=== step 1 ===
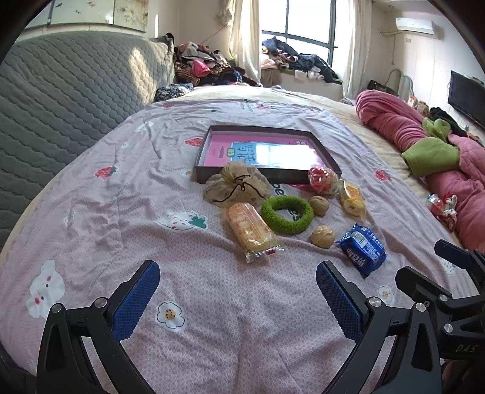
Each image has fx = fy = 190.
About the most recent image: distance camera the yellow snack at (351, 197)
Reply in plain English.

The yellow snack at (351, 197) lies at roughly 287 mm from the camera.

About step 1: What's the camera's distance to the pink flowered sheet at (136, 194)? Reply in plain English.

Along the camera's viewing axis, the pink flowered sheet at (136, 194) is 308 mm out.

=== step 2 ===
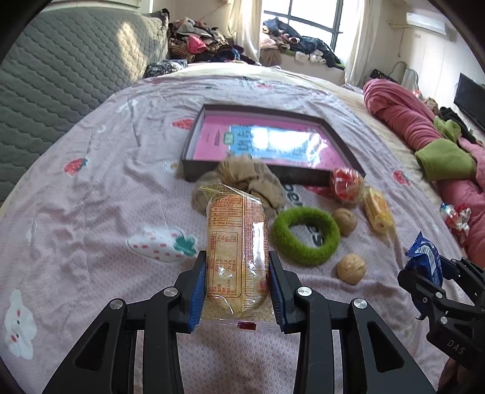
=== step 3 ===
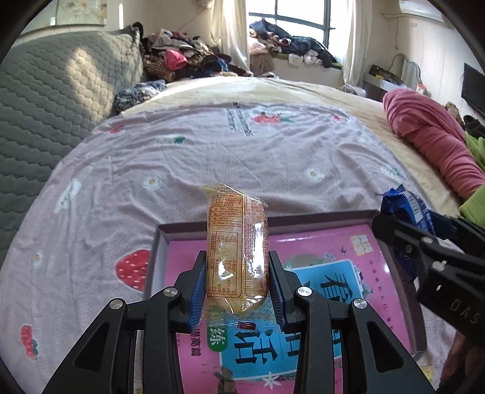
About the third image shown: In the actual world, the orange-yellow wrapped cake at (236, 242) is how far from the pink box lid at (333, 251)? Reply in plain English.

Straight-line distance, the orange-yellow wrapped cake at (236, 242) to the pink box lid at (333, 251): 162 mm.

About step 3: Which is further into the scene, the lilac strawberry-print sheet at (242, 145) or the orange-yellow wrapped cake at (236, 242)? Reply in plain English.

Between the lilac strawberry-print sheet at (242, 145) and the orange-yellow wrapped cake at (236, 242), the object deeper in the scene is the lilac strawberry-print sheet.

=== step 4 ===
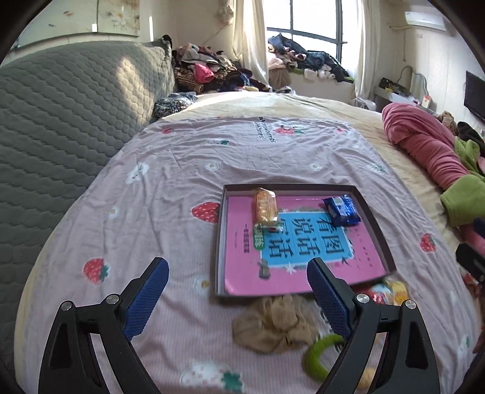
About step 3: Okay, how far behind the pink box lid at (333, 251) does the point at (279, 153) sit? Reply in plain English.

Relative to the pink box lid at (333, 251), the point at (279, 153) is further back by 127 mm.

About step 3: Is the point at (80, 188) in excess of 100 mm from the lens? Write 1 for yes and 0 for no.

1

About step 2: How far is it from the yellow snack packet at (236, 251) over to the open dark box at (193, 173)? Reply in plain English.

In the real scene, the yellow snack packet at (236, 251) and the open dark box at (193, 173) are separated by 180 mm, point to point.

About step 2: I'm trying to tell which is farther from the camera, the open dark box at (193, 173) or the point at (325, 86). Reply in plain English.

Between the open dark box at (193, 173) and the point at (325, 86), the object deeper in the scene is the point at (325, 86).

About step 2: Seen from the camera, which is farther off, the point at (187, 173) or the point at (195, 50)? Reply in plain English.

Comparing the point at (187, 173) with the point at (195, 50), the object at greater depth is the point at (195, 50).

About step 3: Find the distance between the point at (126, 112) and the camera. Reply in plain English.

Relative to the camera, the point at (126, 112) sits at a depth of 658 mm.

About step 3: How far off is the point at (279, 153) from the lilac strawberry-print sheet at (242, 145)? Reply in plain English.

The point at (279, 153) lies at a distance from the lilac strawberry-print sheet at (242, 145) of about 74 mm.

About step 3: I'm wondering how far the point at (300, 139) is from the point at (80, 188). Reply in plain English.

Going straight from the point at (80, 188) to the point at (300, 139) covers 488 mm.

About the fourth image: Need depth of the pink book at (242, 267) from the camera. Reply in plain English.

The camera sees the pink book at (242, 267) at a depth of 285 mm.

